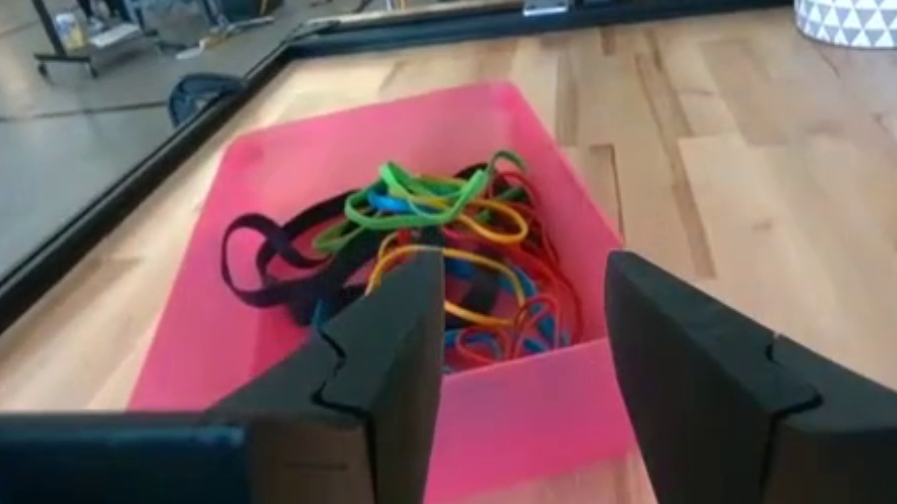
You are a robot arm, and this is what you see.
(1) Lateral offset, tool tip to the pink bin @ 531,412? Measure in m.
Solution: Right 0.012 m.
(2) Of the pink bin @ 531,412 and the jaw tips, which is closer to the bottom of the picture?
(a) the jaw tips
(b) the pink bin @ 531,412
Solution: (b) the pink bin @ 531,412
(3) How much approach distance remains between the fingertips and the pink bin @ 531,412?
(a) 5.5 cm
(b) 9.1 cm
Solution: (b) 9.1 cm
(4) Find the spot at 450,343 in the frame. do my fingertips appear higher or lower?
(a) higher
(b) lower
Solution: (a) higher
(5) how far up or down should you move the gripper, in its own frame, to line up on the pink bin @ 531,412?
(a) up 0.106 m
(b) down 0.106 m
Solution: (b) down 0.106 m
